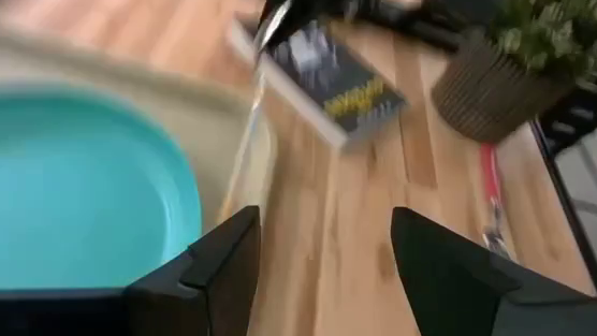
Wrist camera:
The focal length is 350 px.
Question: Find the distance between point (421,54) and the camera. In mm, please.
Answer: 562 mm

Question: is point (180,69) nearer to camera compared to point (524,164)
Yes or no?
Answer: Yes

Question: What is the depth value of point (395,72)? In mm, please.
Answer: 511 mm

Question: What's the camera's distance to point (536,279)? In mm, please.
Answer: 62 mm

